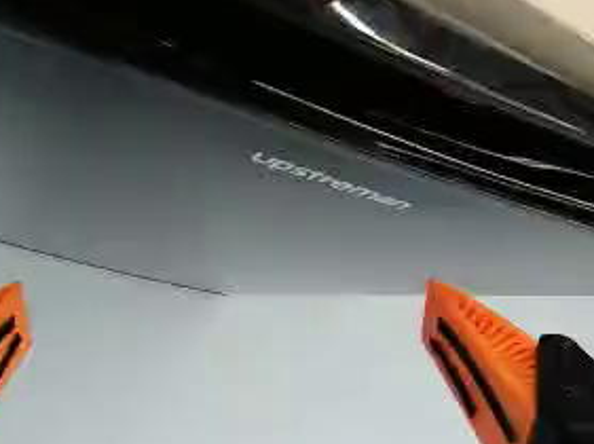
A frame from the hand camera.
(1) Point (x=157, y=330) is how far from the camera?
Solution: Close to 87.5 cm.
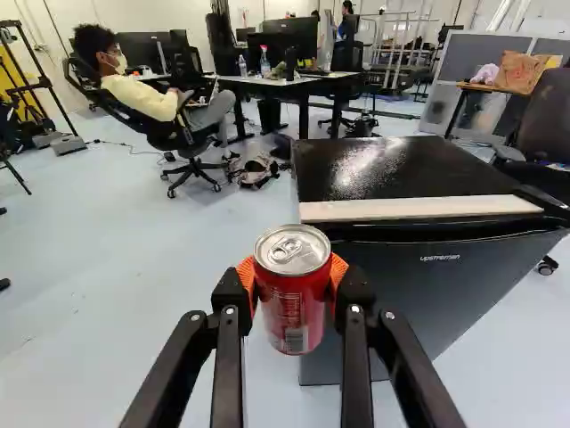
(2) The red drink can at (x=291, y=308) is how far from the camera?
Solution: Close to 14.7 cm.
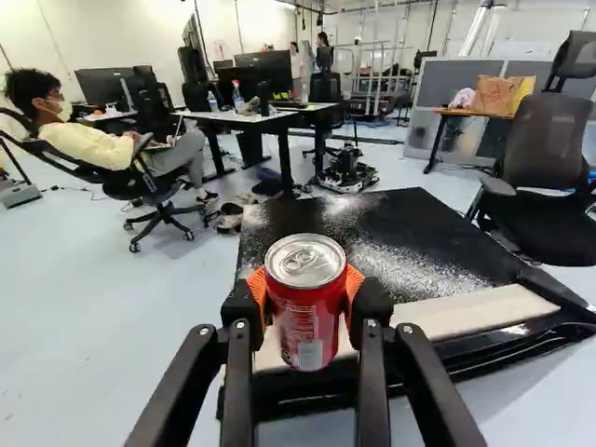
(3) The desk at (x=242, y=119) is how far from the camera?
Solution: Close to 174.1 cm.
